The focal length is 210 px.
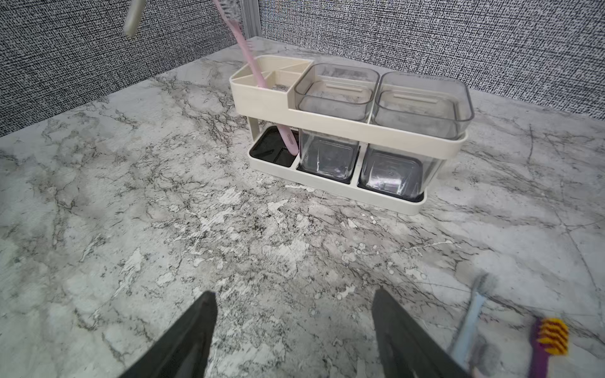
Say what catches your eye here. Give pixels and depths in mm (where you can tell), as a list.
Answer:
- pink toothbrush (249, 55)
- toothbrush holder (326, 118): 200 mm
- counter (164, 196): 278 mm

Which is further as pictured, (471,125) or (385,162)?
(471,125)

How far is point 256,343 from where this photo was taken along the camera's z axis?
171mm

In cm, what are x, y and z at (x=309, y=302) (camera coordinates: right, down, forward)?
(1.4, 9.9, 18.8)

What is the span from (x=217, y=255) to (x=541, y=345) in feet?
0.905

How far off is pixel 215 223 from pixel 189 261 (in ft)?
0.153

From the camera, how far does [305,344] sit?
0.556 feet

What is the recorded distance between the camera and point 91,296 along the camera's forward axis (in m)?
0.200

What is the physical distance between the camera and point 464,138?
0.172 m

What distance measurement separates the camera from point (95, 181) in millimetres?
300

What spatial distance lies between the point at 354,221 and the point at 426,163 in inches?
3.53

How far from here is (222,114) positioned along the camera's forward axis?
407 mm

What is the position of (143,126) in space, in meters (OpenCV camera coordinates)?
(-0.278, -0.098, 0.390)

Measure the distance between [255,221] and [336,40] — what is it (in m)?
0.548

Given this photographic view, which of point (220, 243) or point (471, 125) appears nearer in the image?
point (220, 243)

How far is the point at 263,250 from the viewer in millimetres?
222

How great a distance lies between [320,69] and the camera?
0.765ft

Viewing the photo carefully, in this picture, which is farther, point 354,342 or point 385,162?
point 385,162
